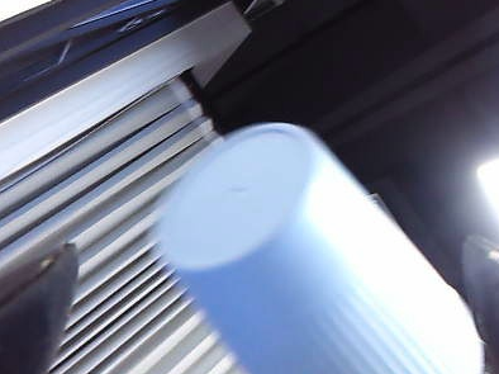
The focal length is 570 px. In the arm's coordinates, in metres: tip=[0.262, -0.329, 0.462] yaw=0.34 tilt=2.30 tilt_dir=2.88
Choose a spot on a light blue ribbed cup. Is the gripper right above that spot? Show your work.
Light blue ribbed cup: pixel (342, 322)
Spot straight below the gripper: (271, 258)
Offset right in the image ≈ 0.019 m
Offset up in the image ≈ 0.012 m, ignoring height (the point only appears below the landing spot because of the viewpoint)
Image right, in the arm's axes = (cos(yaw), sin(yaw)) = (cos(0.34), sin(0.34)) = (0.943, 0.333)
Image up, in the arm's axes = (-sin(yaw), cos(yaw)) = (-0.333, 0.943)
Move = offset right × image right + offset up × image up = 0.019 × (0.943, 0.333) + 0.012 × (-0.333, 0.943) = (0.014, 0.018) m
Goal = tip + move = (0.262, -0.329) + (0.014, 0.018) = (0.276, -0.311) m
Distance to move = √(0.014² + 0.018²) = 0.023 m
Lined up (within 0.02 m)? 0.023 ≥ 0.02, so no
